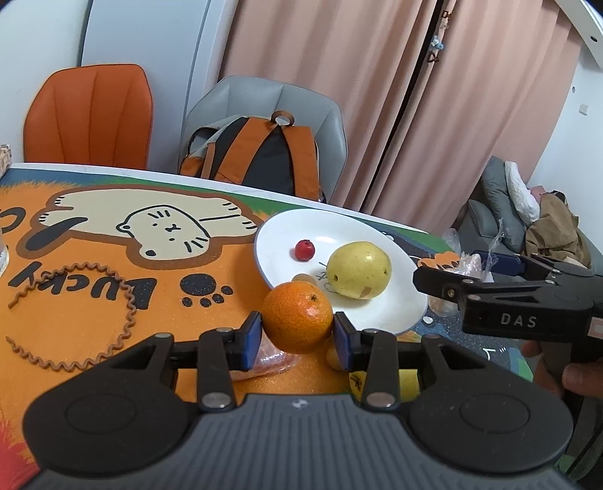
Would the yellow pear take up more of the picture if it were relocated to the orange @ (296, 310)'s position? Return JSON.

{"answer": "yes"}

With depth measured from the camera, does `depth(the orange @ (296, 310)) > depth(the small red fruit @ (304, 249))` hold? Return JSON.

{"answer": "no"}

